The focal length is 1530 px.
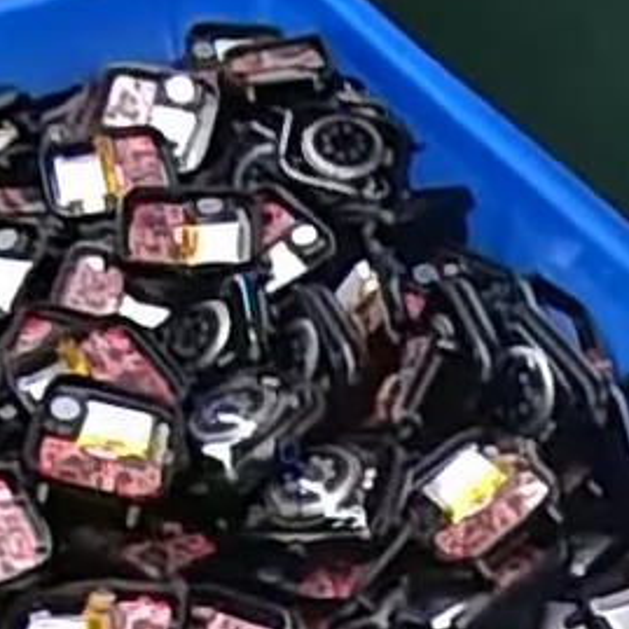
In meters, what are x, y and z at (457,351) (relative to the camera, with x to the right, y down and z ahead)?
(0.039, 0.010, 0.415)

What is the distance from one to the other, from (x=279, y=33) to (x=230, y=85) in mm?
39

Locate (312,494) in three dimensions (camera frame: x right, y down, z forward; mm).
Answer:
(-1, 46, 388)

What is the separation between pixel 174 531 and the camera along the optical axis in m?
0.392

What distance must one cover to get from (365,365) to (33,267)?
118mm

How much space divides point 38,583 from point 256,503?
2.38 inches

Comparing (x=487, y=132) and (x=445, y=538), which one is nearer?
(x=445, y=538)

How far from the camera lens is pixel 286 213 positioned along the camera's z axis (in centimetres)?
48.6

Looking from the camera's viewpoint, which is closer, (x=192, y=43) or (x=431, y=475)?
(x=431, y=475)

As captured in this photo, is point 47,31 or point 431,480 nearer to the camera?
point 431,480

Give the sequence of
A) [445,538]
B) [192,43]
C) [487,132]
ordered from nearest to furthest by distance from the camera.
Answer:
[445,538], [487,132], [192,43]

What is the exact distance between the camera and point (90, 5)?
584mm

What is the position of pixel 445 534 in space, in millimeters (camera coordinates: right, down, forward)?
(34, 56, 390)

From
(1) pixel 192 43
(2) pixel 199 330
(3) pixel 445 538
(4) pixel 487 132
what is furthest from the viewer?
(1) pixel 192 43

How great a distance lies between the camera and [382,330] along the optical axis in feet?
1.391

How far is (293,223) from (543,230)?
78mm

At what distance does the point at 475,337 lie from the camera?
421 millimetres

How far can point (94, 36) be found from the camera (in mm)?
582

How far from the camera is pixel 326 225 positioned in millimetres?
483

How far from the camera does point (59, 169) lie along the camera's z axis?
1.679 feet

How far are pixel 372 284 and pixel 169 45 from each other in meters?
0.177

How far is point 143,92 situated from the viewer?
0.535m

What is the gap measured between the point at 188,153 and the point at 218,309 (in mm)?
109
